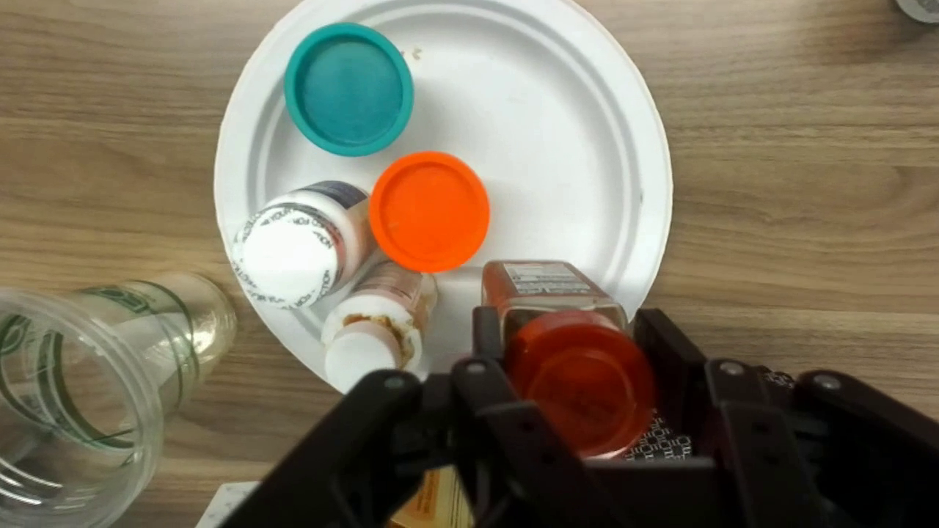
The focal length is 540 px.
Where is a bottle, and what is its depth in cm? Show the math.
Pixel: (376, 323)
Edge pixels: (328, 316), (422, 342)
Size in pixels = sqrt((422 - 328)^2 + (342 - 316)^2) = 98 px
True size: about 3.9 cm
Depth = focal length * true size / size in pixels = 540 * 3.9 / 98 = 21.5 cm
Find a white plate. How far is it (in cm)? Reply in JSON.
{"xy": [532, 100], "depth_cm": 26.3}
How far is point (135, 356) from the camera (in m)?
0.19
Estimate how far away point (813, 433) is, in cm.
11.4
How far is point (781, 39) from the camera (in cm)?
25.5
